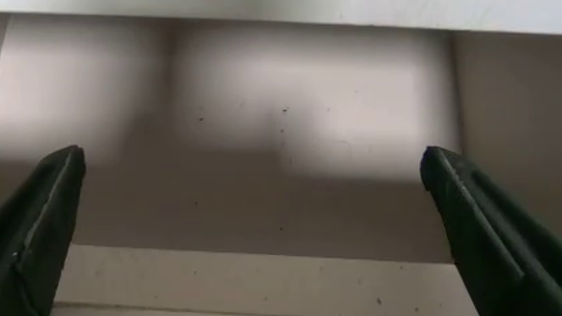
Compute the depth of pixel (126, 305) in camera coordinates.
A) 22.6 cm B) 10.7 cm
B)
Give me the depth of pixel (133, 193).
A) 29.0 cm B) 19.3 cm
A)
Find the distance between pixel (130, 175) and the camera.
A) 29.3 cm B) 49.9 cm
A)
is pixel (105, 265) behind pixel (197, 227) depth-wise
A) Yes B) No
B)
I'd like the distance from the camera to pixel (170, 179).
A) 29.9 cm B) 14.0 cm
A)
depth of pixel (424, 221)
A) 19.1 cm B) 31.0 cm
B)
